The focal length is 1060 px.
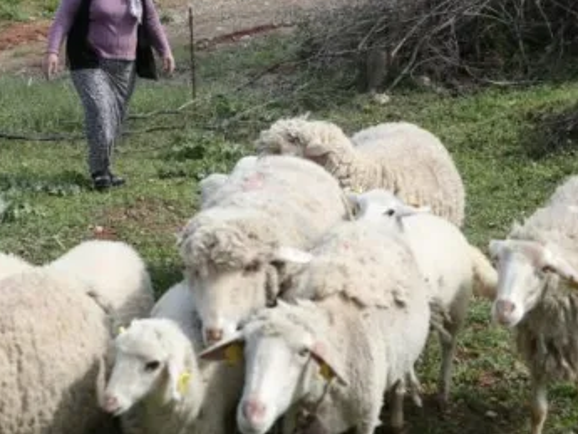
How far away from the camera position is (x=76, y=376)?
4514 millimetres

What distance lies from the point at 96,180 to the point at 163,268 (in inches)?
88.0

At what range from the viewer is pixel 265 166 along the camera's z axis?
6.61 metres

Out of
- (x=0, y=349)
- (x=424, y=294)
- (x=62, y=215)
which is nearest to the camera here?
(x=0, y=349)

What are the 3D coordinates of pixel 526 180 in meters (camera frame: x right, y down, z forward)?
(1.97, -0.31, 9.22)

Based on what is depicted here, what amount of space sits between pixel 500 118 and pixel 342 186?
4307 mm

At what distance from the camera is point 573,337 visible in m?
5.19

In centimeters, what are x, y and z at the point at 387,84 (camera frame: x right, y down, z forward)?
(114, -155, 1265)

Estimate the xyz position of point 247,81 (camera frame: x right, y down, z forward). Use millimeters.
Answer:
(-538, -1743, 13630)

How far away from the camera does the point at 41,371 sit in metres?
4.39

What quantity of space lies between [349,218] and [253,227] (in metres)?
1.41

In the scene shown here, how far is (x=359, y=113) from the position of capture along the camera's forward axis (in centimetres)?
1182

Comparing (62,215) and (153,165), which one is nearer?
(62,215)

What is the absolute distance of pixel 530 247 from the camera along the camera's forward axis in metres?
4.99

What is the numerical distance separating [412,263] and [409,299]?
0.27m

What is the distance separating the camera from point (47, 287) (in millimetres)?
4713

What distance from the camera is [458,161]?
9.87 m

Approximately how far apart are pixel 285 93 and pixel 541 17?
3.10m

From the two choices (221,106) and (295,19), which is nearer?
(221,106)

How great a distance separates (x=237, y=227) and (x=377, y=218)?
3.17 ft

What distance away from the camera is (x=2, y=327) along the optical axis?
4.38 metres

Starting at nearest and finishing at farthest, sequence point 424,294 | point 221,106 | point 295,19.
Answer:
point 424,294
point 221,106
point 295,19

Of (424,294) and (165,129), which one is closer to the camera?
(424,294)
